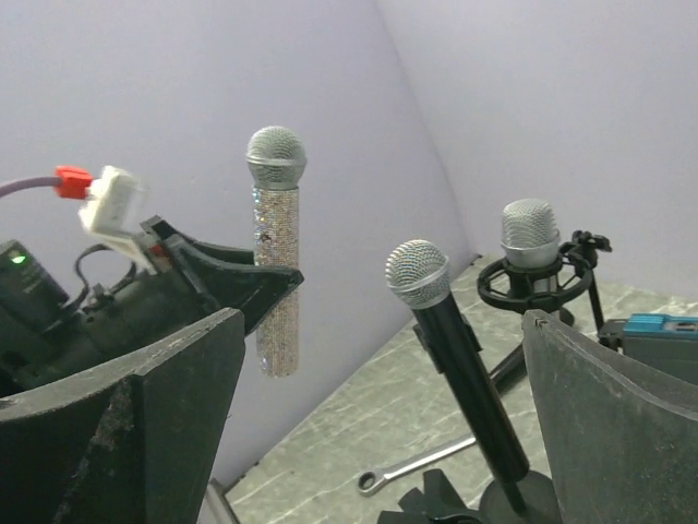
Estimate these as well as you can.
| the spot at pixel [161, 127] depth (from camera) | 71.5 centimeters |
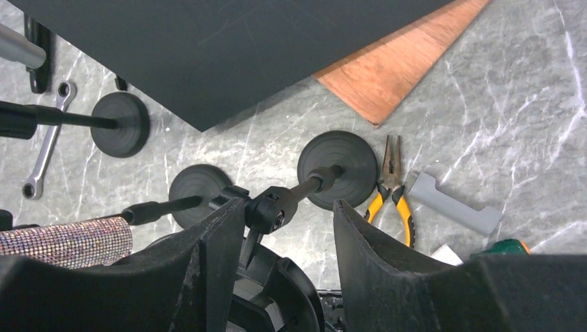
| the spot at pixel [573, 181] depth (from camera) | 35.0 centimeters |
